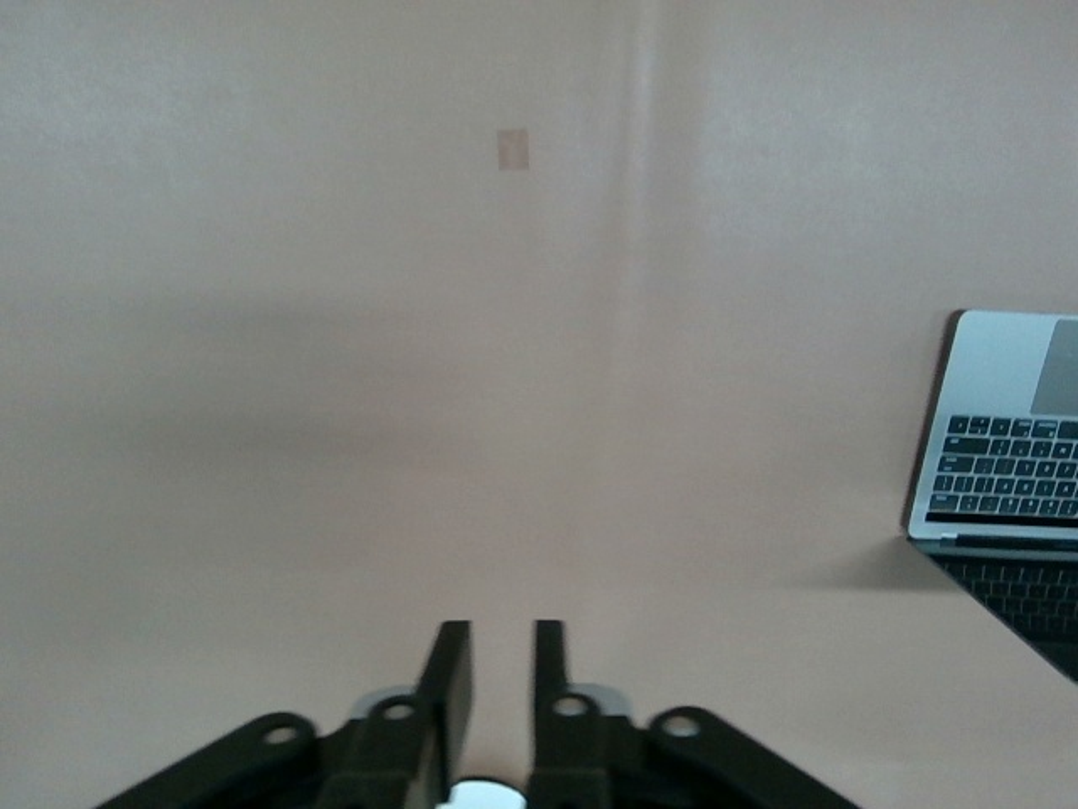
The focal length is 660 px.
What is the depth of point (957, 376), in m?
0.557
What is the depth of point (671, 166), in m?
0.497
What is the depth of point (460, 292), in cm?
52.3
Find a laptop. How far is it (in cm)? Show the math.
Position in the image: (994, 496)
Edge pixels: (992, 312), (992, 609)
Size in the image = 609 - 312 = 297 px
Actual size: about 24.2 cm
Depth = focal length * actual size / size in the image = 660 * 24.2 / 297 = 53.8 cm
